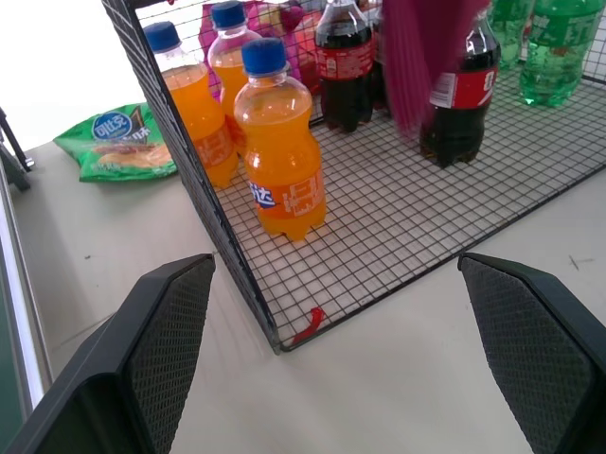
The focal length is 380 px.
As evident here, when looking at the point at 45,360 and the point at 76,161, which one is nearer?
the point at 45,360

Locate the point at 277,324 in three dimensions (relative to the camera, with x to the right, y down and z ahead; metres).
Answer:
(-0.018, 0.071, 0.277)

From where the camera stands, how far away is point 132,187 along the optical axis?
44.1 cm

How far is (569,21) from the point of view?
358 mm

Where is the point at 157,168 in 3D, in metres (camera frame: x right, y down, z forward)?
(-0.172, -0.072, 0.442)

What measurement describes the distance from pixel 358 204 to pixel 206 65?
0.652ft

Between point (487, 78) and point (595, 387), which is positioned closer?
point (595, 387)

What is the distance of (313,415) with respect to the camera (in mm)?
225

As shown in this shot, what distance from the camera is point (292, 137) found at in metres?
0.28

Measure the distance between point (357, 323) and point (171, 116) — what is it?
182 millimetres

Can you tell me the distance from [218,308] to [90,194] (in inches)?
10.29

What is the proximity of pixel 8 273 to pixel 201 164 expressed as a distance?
0.17 m

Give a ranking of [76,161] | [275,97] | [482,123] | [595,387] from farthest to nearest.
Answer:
[76,161], [482,123], [275,97], [595,387]

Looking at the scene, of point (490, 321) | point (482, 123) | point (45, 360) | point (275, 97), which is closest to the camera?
point (490, 321)

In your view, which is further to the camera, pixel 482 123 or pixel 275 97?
pixel 482 123

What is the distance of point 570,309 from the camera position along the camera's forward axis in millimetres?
68

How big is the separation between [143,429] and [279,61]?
241 millimetres

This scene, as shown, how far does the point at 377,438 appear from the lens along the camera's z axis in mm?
210

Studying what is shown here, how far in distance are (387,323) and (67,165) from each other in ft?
1.54

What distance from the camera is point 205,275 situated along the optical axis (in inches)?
3.92

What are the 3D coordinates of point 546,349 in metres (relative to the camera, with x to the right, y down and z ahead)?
(0.046, 0.023, 0.068)

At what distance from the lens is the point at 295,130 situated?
0.27 metres

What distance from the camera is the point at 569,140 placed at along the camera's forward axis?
1.252 ft
